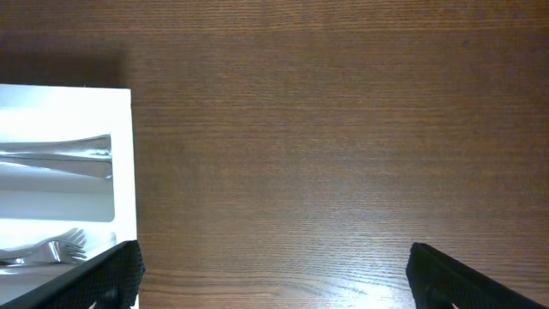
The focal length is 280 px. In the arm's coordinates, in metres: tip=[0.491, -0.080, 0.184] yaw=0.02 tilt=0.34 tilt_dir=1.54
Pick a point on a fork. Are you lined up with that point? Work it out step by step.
Fork: pixel (56, 251)
Going straight down, the gripper lands at: (269, 170)
Offset right in the image ≈ -0.223 m
Offset up in the image ≈ -0.088 m
Image right, in the arm's axes = (cos(yaw), sin(yaw)) = (cos(0.02), sin(0.02)) = (1.000, 0.020)
Image up, in the arm's axes = (-sin(yaw), cos(yaw)) = (-0.020, 1.000)
Move = offset right * image right + offset up * image up = -0.223 * (1.000, 0.020) + (-0.088) * (-0.020, 1.000) = (-0.221, -0.092) m
Goal = tip + move = (0.491, -0.080) + (-0.221, -0.092) = (0.270, -0.172) m
Distance to move = sqrt((-0.221)^2 + (-0.092)^2) = 0.239 m
Lined up (within 0.02 m)? 0.239 >= 0.02, so no
